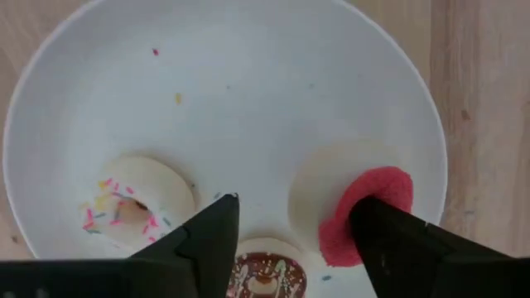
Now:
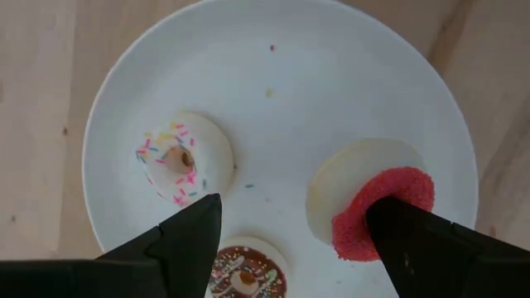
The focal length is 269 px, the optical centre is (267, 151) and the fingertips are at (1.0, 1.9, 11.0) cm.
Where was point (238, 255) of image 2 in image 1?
[240, 266]
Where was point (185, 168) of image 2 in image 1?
[145, 213]
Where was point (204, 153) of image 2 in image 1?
[152, 193]
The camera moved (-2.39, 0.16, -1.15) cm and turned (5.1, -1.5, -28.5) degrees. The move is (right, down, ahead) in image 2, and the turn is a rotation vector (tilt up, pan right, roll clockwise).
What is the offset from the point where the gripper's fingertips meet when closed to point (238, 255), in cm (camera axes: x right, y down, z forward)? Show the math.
Same point in image 1: (240, 266)
Lens distortion: small
Corrected for the turn = (240, 266) rotated by (-5.1, 1.5, 28.5) degrees = (187, 267)
Shift in x = 187 - 238 = -51 px
Pixels from centre = 187 - 267 = -80 px
Depth = (focal length * move right - pixels from centre * move ahead) / shift = (269 * (-2.39) - (-80) * (-1.15)) / (-51) = (-642.91 - 92) / (-51) = -734.91 / (-51) = 14.4 cm
Right of the camera = (x - centre x) * depth / focal length = (238 - 267) * 14.4 / 269 = -1.6 cm
Down from the camera = (y - centre y) * depth / focal length = (255 - 151) * 14.4 / 269 = 5.6 cm
From the fingertips = (right, down, depth) - fingertips = (-1.6, 5.6, 14.4) - (1.0, 1.9, 11.0) = (-2.6, 3.7, 3.4) cm
Would closing now pinch that exact spot? no
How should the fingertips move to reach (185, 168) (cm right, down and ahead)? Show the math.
Same point in image 1: (145, 213)
Lens distortion: small
Corrected for the turn = (145, 213) rotated by (-5.1, 1.5, 28.5) degrees = (131, 172)
Shift in x = 131 - 185 = -54 px
Pixels from centre = 131 - 267 = -136 px
Depth = (focal length * move right - pixels from centre * move ahead) / shift = (269 * (-2.39) - (-136) * (-1.15)) / (-54) = (-642.91 - 156.4) / (-54) = -799.31 / (-54) = 14.8 cm
Right of the camera = (x - centre x) * depth / focal length = (185 - 267) * 14.8 / 269 = -4.5 cm
Down from the camera = (y - centre y) * depth / focal length = (168 - 151) * 14.8 / 269 = 0.9 cm
From the fingertips = (right, down, depth) - fingertips = (-4.5, 0.9, 14.8) - (1.0, 1.9, 11.0) = (-5.5, -1.0, 3.8) cm
Would closing now pinch that exact spot? no
